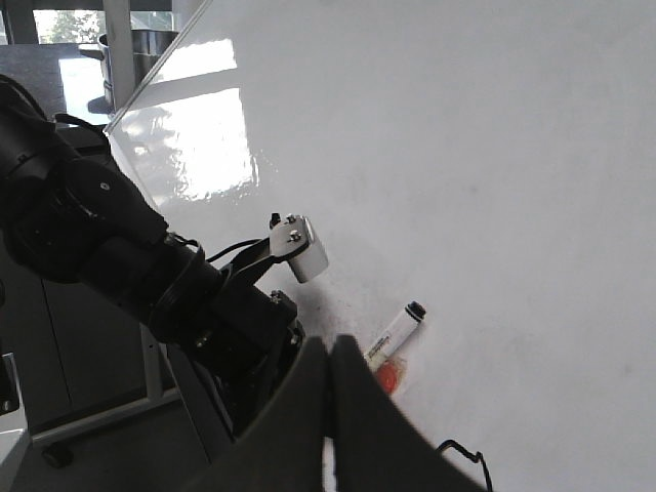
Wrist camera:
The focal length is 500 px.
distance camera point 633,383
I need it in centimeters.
28.3 centimeters
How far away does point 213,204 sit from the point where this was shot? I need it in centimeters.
60.1 centimeters
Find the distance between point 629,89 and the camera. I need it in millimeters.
348 millimeters
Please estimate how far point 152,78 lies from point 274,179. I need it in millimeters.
443 millimeters
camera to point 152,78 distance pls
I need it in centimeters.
85.9 centimeters
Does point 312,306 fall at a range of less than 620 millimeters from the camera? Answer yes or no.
yes
